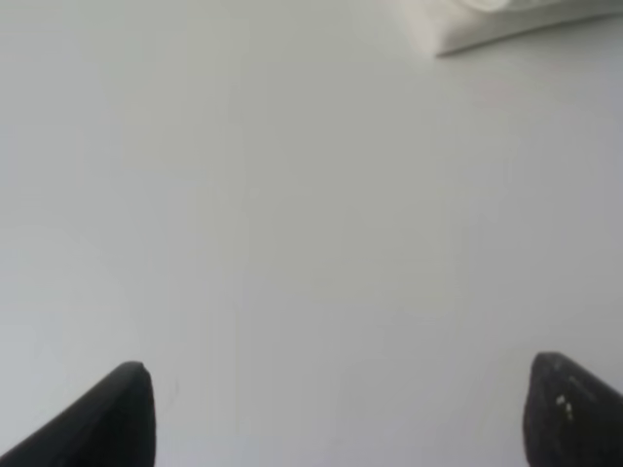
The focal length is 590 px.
For the fingers to point straight at the towel at x=446, y=26, how much horizontal and vertical travel is needed in metres? A rough figure will do. Leave out the unit. Positive means right and down.
(0.09, -0.05)
Looking at this photo, what's the depth of the towel at x=446, y=26 in metres? A rough figure will do. Leave out the unit.
0.41
